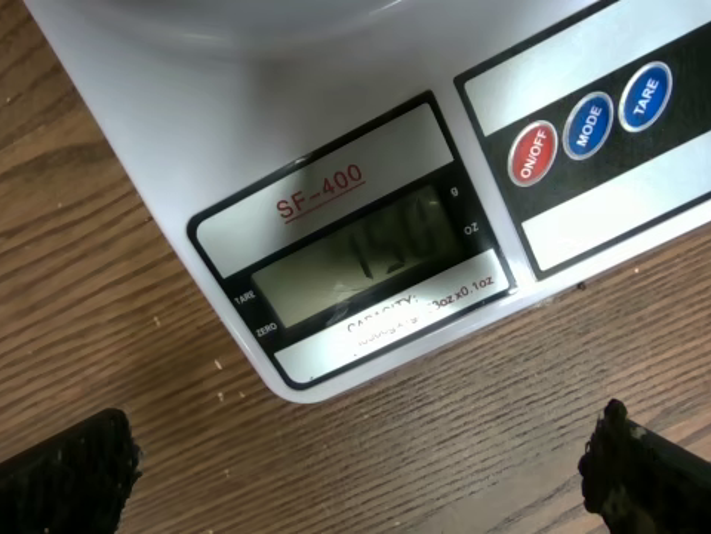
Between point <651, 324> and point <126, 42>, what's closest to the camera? point <126, 42>
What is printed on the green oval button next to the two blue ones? It's red, not green; it says ON/OFF
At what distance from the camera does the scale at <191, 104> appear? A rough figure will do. 0.11 meters
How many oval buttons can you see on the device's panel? Three buttons
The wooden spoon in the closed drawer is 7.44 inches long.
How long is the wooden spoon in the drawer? The wooden spoon is 7.44 inches long.
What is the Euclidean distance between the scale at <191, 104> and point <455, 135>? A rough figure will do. 0.06 meters
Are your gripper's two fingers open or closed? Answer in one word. Open
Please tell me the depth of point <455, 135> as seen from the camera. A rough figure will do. 0.11 meters
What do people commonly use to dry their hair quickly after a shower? A hair dryer
